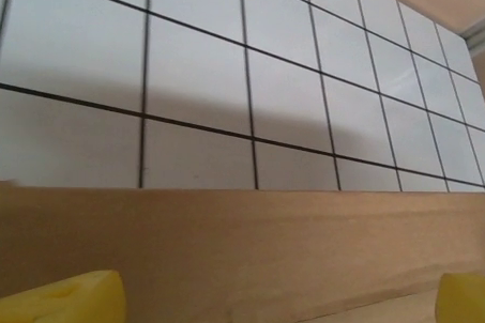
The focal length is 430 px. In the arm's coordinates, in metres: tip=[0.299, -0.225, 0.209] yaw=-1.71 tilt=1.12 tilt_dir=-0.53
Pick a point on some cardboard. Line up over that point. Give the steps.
Cardboard: at (215, 264)
Spot straight below the gripper: (183, 314)
Gap right in the image ≈ 0.010 m
Gap up in the image ≈ 0.017 m
Image right, in the arm's axes = (cos(yaw), sin(yaw)) = (cos(-1.71), sin(-1.71)) = (-0.139, -0.990)
Image up, in the arm's axes = (-sin(yaw), cos(yaw)) = (0.990, -0.139)
Move = gap right * image right + gap up * image up = 0.010 * (-0.139, -0.990) + 0.017 * (0.990, -0.139) = (0.015, -0.012) m
New position = tip + move = (0.299, -0.225) + (0.015, -0.012) = (0.314, -0.237) m
Length of the move = sqrt(0.015^2 + (-0.012)^2) = 0.019 m
Already lined up (within 0.02 m)? 0.019 < 0.02, so yes
